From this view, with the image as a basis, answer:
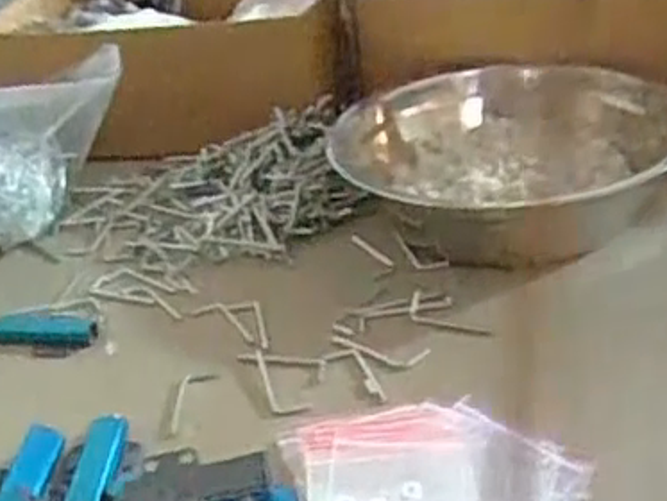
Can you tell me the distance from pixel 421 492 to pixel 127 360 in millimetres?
244

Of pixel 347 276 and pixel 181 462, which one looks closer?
pixel 181 462

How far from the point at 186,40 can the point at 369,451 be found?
457 millimetres

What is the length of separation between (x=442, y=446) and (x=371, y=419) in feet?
0.151

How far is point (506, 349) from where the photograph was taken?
66.3cm

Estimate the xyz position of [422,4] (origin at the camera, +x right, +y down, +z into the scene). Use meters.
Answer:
(0.072, -0.200, 0.865)

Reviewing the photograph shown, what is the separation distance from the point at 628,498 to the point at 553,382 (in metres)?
0.110

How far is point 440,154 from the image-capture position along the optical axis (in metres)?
0.856

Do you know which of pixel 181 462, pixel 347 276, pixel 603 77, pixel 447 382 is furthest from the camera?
pixel 603 77

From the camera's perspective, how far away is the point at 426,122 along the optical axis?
849mm

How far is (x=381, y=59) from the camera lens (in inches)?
35.91

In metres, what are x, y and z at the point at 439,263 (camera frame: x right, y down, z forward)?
(0.072, 0.009, 0.729)

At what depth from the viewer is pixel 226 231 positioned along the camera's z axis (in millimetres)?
785

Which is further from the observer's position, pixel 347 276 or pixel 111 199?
pixel 111 199

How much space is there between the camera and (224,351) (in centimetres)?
66.9

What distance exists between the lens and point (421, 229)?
72.6 cm

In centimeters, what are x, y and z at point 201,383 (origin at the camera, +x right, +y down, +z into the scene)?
(-8.1, 8.2, 64.3)

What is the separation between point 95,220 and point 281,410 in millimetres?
310

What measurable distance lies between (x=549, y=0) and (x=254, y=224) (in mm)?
291

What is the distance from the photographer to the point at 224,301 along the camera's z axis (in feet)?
2.375

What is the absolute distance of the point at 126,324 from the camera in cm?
70.6

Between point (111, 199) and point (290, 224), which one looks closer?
point (290, 224)

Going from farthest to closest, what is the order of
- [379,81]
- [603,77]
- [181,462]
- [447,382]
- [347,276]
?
1. [379,81]
2. [603,77]
3. [347,276]
4. [447,382]
5. [181,462]
